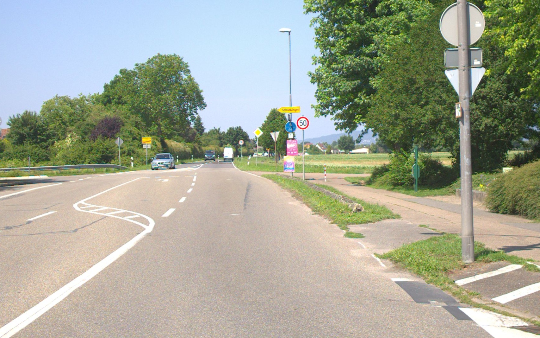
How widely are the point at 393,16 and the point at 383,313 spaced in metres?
41.2

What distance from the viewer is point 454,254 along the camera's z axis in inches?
592

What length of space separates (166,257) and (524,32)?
83.5 feet

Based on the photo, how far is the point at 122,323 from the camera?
9.60 metres

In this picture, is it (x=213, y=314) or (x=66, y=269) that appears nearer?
(x=213, y=314)

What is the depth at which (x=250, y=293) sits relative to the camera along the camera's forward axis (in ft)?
39.0

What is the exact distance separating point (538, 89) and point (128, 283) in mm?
28120

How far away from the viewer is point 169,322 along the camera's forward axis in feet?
31.5

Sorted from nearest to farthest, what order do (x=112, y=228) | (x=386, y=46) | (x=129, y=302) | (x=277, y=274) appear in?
(x=129, y=302), (x=277, y=274), (x=112, y=228), (x=386, y=46)

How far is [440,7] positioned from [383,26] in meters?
6.81

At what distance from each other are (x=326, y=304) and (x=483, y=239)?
7133mm

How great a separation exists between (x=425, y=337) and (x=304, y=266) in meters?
5.53

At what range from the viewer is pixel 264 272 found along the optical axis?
13868mm

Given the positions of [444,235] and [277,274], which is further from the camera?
[444,235]

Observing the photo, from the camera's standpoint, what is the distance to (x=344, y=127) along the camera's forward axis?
56551 mm

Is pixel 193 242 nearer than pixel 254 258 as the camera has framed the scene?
No

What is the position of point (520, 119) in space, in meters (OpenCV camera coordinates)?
(10.86, -2.13, 46.93)

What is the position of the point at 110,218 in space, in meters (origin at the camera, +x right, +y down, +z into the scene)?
(-3.39, 1.05, 23.03)

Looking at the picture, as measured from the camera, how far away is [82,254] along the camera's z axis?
15.7 meters

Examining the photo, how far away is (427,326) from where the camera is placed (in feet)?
32.2

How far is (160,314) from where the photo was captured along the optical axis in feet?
33.3

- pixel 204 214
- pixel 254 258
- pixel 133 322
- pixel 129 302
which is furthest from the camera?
pixel 204 214

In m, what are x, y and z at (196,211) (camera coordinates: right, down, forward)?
(-1.71, 0.99, 25.43)
